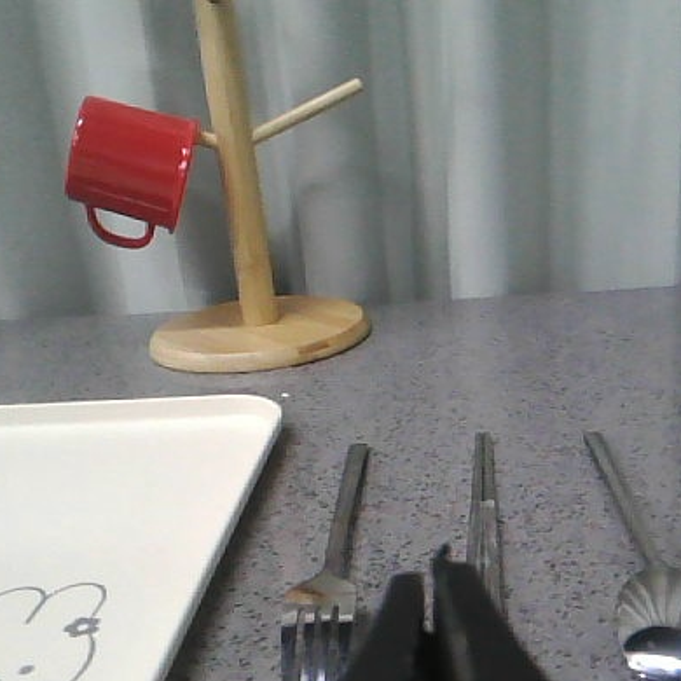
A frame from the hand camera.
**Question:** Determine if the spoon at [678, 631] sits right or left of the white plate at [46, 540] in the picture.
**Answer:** Right

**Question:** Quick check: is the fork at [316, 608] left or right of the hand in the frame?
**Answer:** Left

